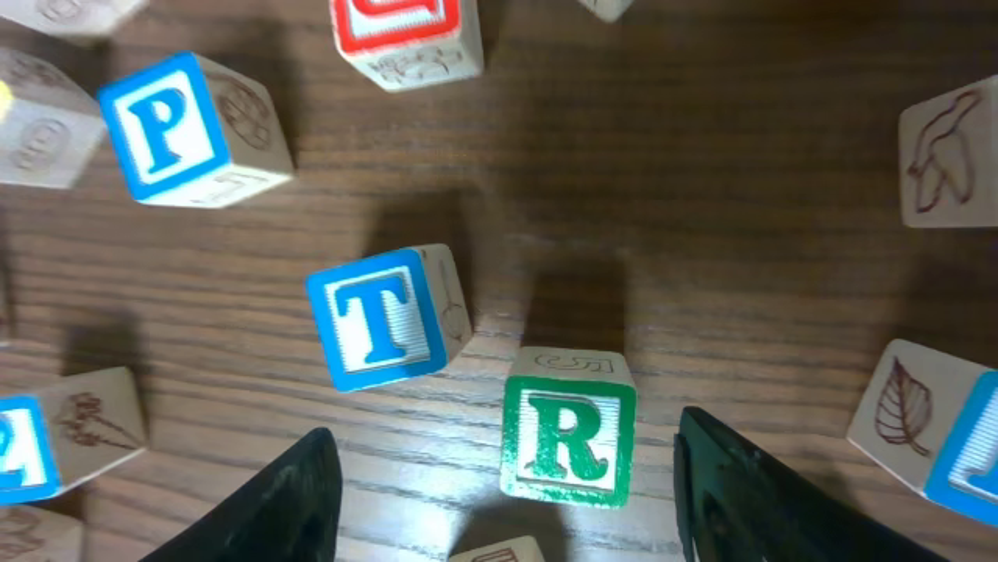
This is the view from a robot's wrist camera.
<question>If you cropped inward from the right edge of this photo, which would be cut off first, the blue-edged block near (28,473) or the cube near (198,142)?</question>
<answer>The cube</answer>
<question>Would a small move of the gripper to the camera's right take it farther from the blue-edged block near (28,473)?</question>
<answer>Yes</answer>
